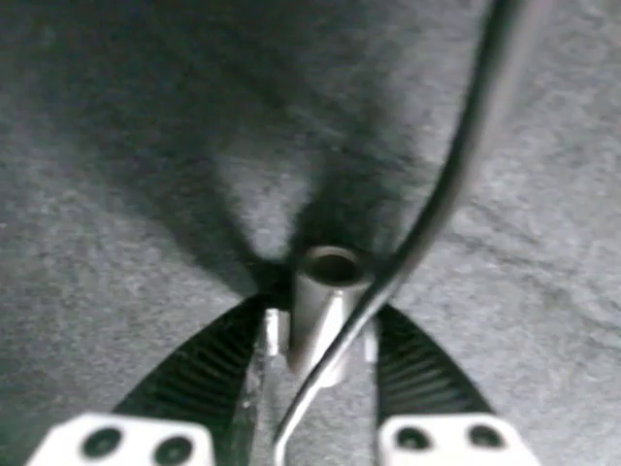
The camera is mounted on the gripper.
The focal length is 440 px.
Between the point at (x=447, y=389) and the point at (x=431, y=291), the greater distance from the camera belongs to the point at (x=431, y=291).
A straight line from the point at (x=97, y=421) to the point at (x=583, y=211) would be fourteen centimetres long.
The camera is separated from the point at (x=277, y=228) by fifteen centimetres.
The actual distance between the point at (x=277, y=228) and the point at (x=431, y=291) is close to six centimetres.
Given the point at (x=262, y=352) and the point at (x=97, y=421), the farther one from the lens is the point at (x=262, y=352).
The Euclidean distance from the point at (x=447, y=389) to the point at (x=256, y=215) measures nine centimetres.
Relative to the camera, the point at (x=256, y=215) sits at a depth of fifteen centimetres.
